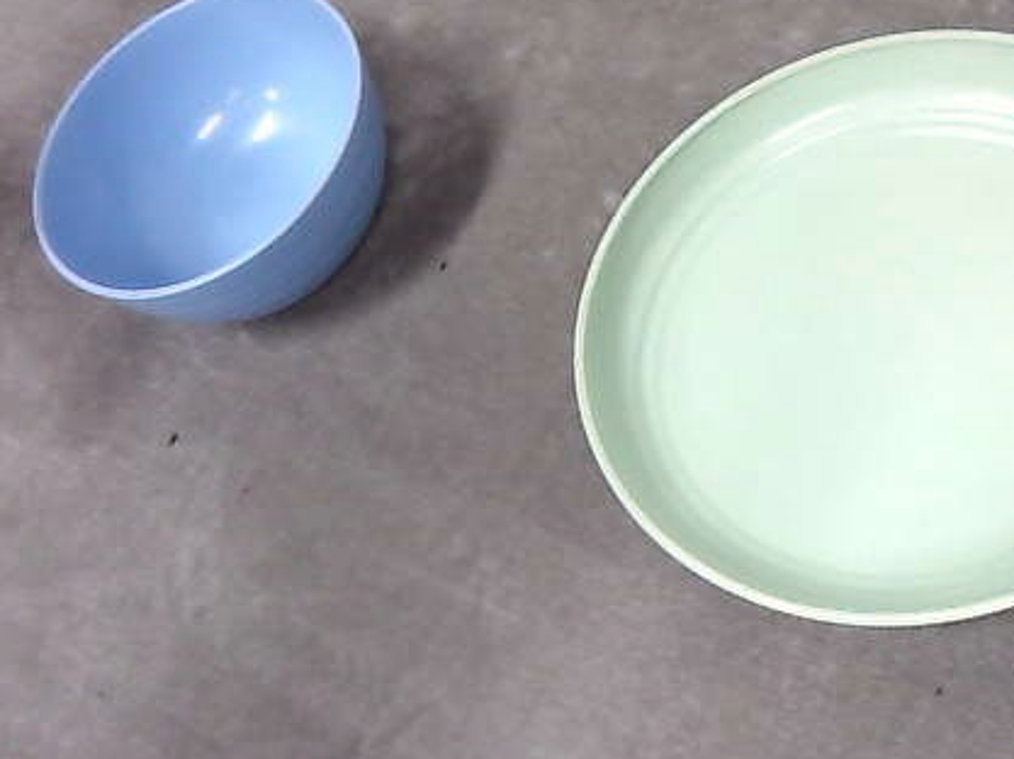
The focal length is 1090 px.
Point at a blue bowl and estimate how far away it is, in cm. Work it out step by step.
Pixel: (212, 149)
Endpoints: (40, 153), (387, 153)
Apparent span = 387 − 40 = 347 px
True span ≈ 13.3 cm
Distance from the camera = focal length × true span ÷ apparent span = 1090 × 13.3 ÷ 347 = 41.8 cm
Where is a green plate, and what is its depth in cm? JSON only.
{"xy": [922, 327], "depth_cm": 35.0}
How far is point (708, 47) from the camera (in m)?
0.417
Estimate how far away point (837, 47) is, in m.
0.401
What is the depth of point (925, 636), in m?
0.317
